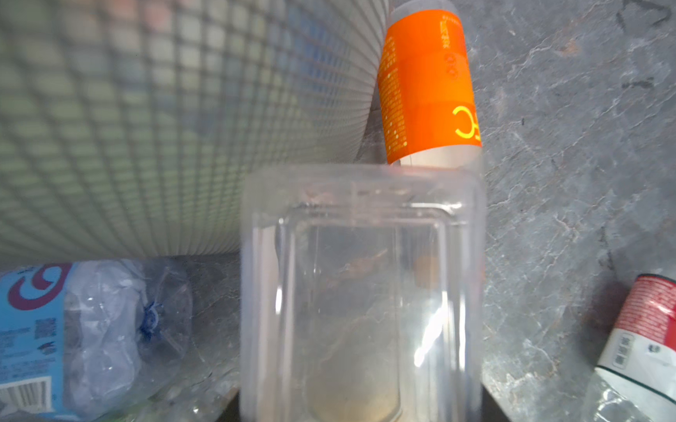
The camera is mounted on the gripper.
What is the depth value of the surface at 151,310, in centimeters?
Roughly 16.1 centimeters.

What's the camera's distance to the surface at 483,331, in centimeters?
17.4 centimeters or so.

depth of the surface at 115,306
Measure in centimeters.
Approximately 14.8 centimeters.

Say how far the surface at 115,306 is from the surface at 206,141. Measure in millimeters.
It comes to 138 millimeters.

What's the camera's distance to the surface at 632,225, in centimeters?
Maybe 17.8 centimeters.

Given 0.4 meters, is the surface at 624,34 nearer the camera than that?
yes

